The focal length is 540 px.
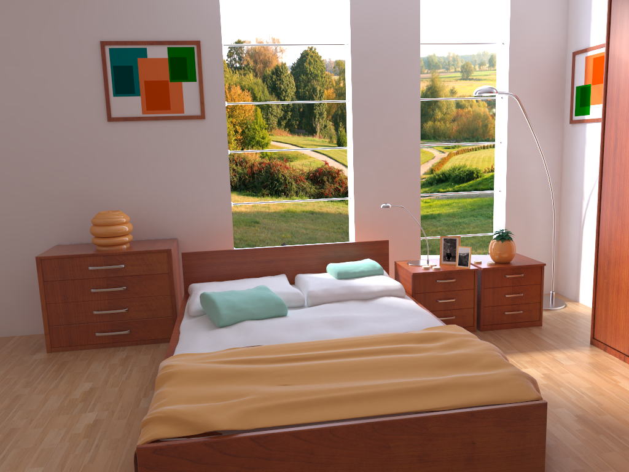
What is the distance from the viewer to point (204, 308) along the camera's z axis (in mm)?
3009

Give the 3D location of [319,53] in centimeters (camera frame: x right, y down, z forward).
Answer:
(5, -195, 583)

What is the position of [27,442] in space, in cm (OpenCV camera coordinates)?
(-125, 90, 237)

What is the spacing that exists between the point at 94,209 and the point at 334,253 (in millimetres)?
1673

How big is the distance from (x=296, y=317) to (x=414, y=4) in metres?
2.41

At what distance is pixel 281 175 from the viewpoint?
19.6ft

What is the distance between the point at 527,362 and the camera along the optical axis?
120 inches

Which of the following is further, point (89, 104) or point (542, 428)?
point (89, 104)

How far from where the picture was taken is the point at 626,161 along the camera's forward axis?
114 inches

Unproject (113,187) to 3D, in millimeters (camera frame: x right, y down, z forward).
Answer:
(-1374, -334, 3731)

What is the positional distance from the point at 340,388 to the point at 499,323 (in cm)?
191

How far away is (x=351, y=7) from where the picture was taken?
3790mm

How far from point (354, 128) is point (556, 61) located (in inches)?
63.9

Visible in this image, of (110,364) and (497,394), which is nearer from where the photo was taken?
(497,394)

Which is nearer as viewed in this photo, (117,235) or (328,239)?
(117,235)

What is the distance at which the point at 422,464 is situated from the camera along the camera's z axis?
191 cm

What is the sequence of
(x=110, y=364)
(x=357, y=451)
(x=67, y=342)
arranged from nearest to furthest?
(x=357, y=451) < (x=110, y=364) < (x=67, y=342)

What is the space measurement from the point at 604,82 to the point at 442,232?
126 inches

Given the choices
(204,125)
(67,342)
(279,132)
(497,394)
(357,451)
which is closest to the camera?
(357,451)

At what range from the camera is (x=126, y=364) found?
3.21 meters

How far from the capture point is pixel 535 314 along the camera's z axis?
3.61m

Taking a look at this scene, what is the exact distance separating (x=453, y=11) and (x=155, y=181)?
379 centimetres

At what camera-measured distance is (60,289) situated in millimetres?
3391
